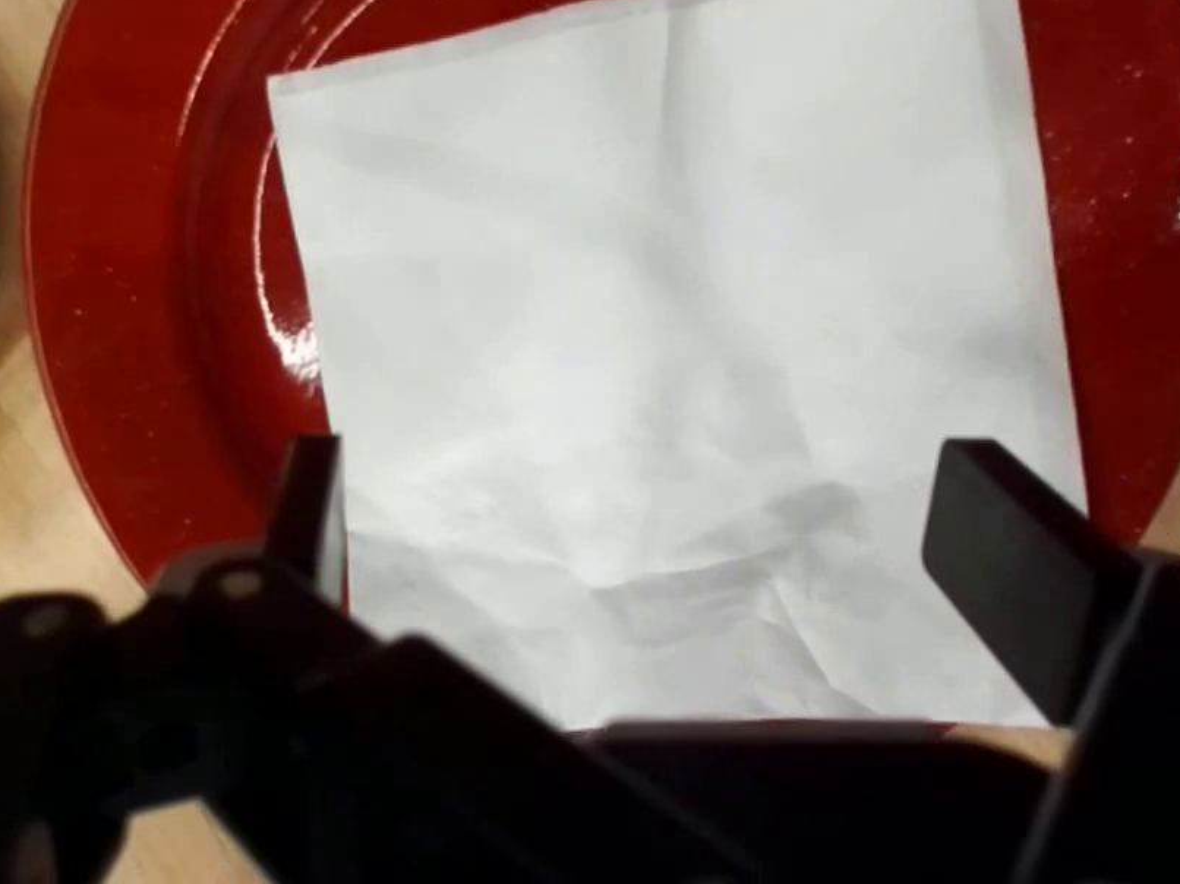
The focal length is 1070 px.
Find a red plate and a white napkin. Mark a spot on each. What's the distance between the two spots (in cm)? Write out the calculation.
Red plate: pixel (110, 212), depth ≈ 26.3 cm
White napkin: pixel (674, 267), depth ≈ 24.5 cm
Difference in the image plane ≈ 13.5 cm
Depth difference = 26.3 - 24.5 = 1.8 cm
Straight-line distance = √(difference in the image plane² + depth difference²) = √(13.5² + 1.8²) = 13.6 cm
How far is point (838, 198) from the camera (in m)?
0.23
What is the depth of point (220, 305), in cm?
27.3
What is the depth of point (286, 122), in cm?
26.1
